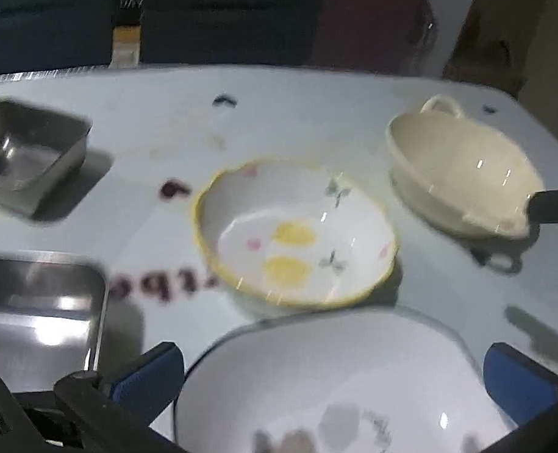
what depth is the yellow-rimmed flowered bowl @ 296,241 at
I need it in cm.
34.8 cm
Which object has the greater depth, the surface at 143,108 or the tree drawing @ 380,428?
The surface at 143,108
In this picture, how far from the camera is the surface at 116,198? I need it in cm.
35.9 cm
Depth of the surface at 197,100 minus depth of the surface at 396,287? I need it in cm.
15.4 cm
